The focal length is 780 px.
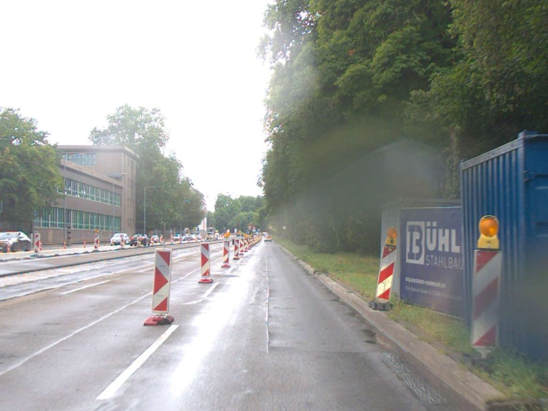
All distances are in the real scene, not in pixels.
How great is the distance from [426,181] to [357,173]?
21005mm

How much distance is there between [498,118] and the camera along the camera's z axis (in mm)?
19278

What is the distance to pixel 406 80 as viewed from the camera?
27836 millimetres

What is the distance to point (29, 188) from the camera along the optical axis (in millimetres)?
78060

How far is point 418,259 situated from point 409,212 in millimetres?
928

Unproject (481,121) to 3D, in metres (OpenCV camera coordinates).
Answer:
(5.10, -1.98, 19.24)

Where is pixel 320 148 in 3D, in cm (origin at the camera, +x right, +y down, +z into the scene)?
(323, -377, 5439)

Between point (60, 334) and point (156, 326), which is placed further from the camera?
point (156, 326)

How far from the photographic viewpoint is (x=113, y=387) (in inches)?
310

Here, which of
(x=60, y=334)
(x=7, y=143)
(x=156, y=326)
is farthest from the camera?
(x=7, y=143)

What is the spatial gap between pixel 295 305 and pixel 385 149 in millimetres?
13053

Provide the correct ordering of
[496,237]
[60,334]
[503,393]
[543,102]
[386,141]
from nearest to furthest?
[503,393] < [496,237] < [60,334] < [543,102] < [386,141]

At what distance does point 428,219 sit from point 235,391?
7.55 meters

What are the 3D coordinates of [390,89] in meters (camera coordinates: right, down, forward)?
(4.68, -4.44, 31.44)

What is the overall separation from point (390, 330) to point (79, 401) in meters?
6.37

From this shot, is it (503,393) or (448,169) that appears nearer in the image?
(503,393)

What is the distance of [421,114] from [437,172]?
1.92m

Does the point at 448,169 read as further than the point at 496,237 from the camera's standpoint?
Yes

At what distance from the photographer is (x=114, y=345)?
35.9ft

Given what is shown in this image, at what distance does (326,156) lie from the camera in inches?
2068

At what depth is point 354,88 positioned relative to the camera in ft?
91.1

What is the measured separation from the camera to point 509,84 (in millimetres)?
19289

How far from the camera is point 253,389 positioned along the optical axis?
7.74 meters
